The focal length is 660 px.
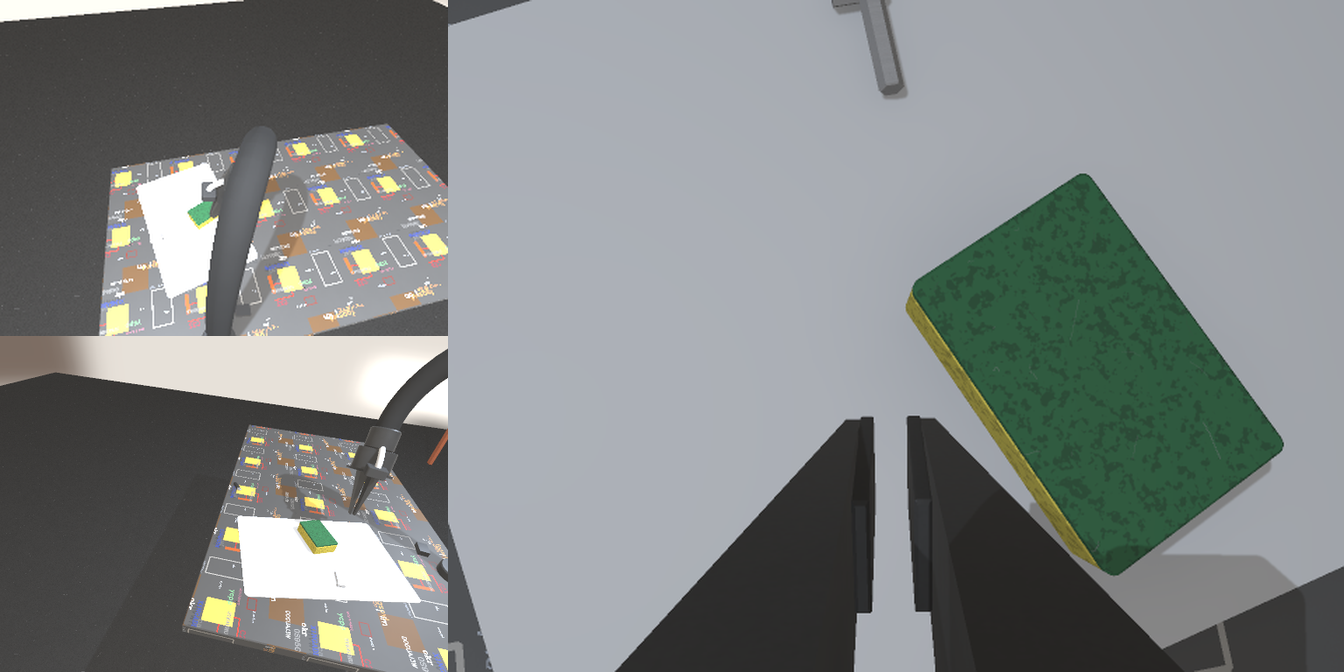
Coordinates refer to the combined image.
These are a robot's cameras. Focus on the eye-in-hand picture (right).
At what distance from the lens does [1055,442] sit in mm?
191

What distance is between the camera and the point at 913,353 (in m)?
0.23

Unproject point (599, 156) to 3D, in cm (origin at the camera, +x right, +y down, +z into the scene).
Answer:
(-10.4, -6.3, 23.0)

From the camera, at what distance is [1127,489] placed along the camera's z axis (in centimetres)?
19.0

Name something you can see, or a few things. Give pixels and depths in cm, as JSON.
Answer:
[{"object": "sponge", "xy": [1091, 375], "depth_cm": 19.4}, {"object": "hex key", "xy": [880, 44], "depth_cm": 23.4}]

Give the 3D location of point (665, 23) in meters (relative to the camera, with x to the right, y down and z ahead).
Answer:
(-0.083, -0.113, 0.239)

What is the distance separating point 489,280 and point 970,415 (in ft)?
0.55

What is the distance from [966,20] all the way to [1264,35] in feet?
0.38

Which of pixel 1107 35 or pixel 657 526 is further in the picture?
pixel 1107 35

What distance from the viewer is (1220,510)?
0.23 metres

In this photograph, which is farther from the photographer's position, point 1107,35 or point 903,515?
point 1107,35

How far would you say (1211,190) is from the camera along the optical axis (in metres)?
0.24

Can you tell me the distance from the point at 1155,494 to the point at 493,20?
0.897 ft

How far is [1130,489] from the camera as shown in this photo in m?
0.19

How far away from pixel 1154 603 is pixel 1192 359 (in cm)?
8.5

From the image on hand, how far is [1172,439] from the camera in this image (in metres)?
0.19

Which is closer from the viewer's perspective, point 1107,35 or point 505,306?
point 505,306

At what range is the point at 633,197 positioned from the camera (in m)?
0.23
